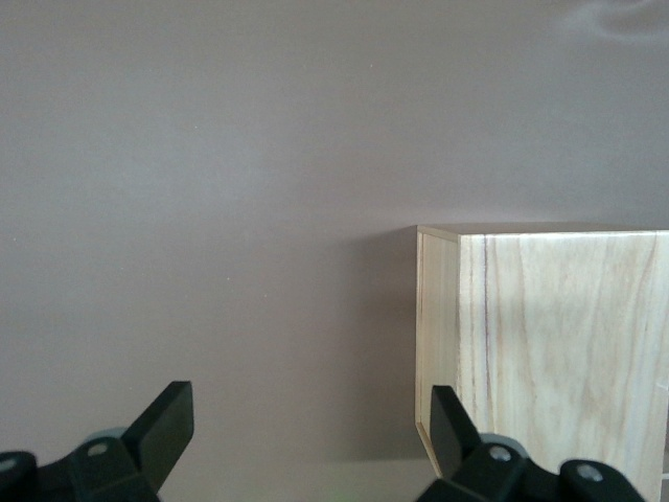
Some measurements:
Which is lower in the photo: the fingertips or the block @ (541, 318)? In the photo, the fingertips appear lower than the block @ (541, 318).
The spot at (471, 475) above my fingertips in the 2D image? No.
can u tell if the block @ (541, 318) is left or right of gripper Compared with the jaws, the block @ (541, 318) is off to the right.
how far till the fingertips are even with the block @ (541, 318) Ignoring sideways offset, the block @ (541, 318) is ahead of the fingertips along the approach axis by 297 millimeters.
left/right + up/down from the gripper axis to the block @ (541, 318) The in-plane displacement from the gripper axis to the block @ (541, 318) amounts to 245 millimeters right and 36 millimeters down.
